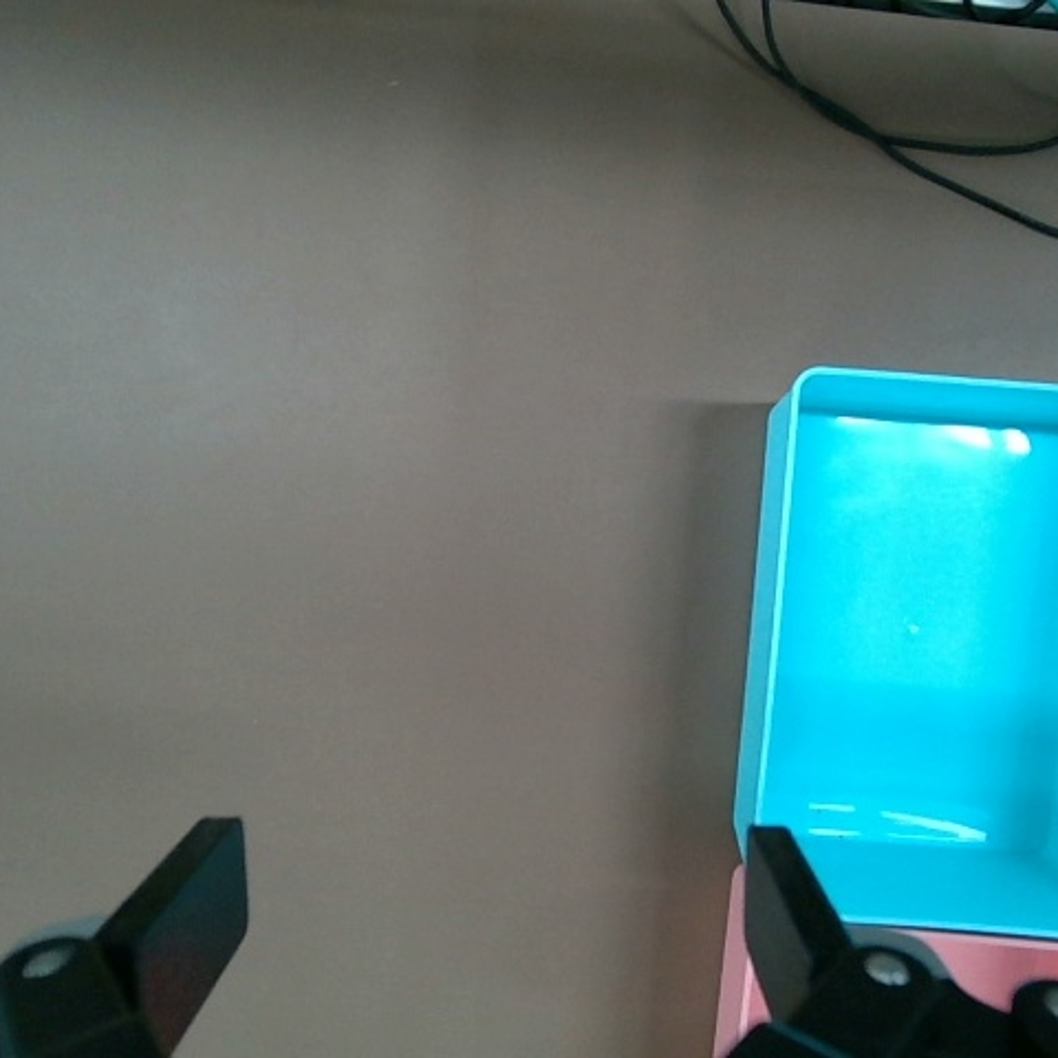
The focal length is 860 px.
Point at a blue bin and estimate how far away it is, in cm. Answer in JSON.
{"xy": [977, 583], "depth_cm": 58.4}
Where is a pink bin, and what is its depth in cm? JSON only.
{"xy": [986, 968], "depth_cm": 59.2}
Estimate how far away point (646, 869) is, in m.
0.597
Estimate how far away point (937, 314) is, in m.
0.576
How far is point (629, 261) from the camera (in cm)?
57.7
